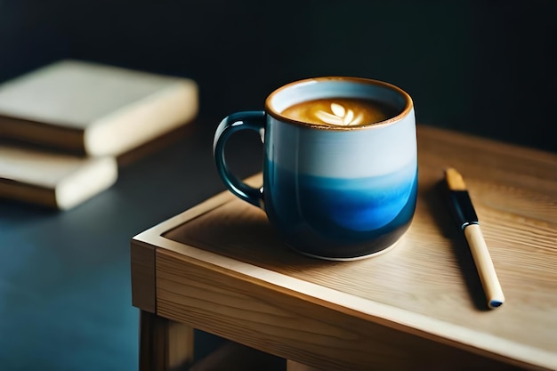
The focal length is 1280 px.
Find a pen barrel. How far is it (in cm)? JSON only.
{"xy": [484, 265], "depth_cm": 72.7}
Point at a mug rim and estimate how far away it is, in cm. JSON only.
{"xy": [338, 127], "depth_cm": 70.6}
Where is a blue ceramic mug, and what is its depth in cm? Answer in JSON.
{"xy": [333, 165], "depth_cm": 71.0}
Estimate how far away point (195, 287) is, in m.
0.74
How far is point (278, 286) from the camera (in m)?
0.71
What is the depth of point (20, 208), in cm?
100.8
